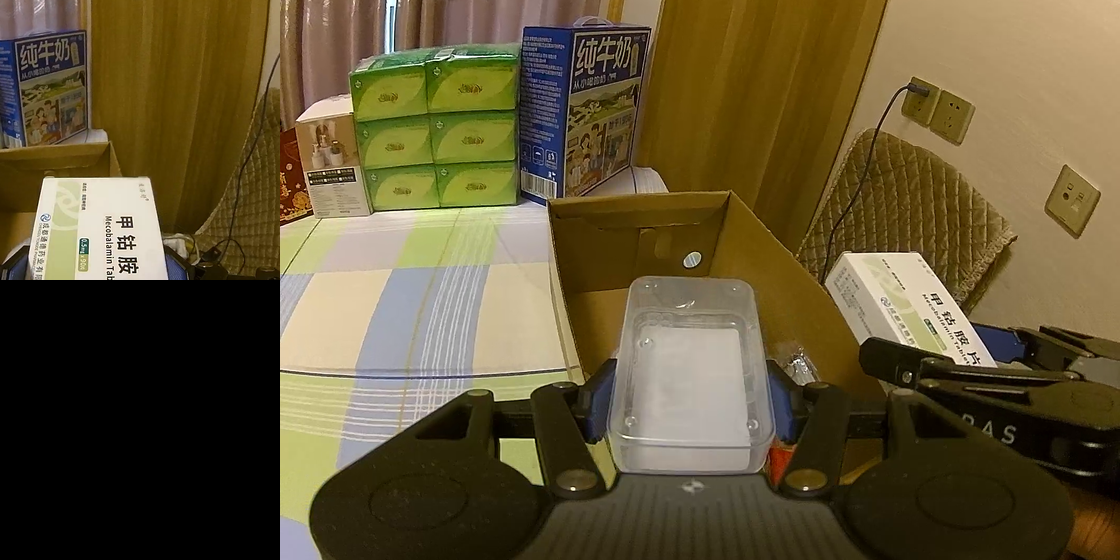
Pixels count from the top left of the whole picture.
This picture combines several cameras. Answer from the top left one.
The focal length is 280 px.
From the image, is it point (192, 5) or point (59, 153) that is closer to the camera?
point (59, 153)

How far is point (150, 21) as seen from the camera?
26.62 inches

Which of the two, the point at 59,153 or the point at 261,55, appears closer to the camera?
the point at 59,153

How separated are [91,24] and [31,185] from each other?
1.412 feet

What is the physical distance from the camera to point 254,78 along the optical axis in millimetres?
795

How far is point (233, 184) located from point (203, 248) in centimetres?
22.3

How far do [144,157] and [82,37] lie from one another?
386 mm

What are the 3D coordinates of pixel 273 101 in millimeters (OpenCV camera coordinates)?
(338, -106, 658)

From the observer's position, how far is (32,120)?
598 mm

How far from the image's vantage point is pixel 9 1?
125.9 centimetres

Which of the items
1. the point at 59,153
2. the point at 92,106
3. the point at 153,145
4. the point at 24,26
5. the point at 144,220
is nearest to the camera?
the point at 144,220

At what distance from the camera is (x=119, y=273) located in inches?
4.36

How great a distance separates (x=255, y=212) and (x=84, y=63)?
0.579m

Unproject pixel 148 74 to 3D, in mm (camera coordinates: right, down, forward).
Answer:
(27, -173, 737)

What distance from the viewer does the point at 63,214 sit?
13.6 centimetres

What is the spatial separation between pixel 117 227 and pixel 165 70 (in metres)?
0.655

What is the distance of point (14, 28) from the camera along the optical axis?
132.6 centimetres

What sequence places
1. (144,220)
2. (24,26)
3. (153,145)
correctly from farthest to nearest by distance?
(24,26)
(153,145)
(144,220)

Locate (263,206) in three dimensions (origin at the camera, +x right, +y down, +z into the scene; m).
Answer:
(0.318, 0.154, 0.656)

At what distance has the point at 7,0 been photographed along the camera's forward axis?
4.108ft

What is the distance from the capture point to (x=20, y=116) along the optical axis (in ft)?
1.862

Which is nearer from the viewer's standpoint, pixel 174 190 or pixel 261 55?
pixel 261 55

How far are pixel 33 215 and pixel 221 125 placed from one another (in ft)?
2.026
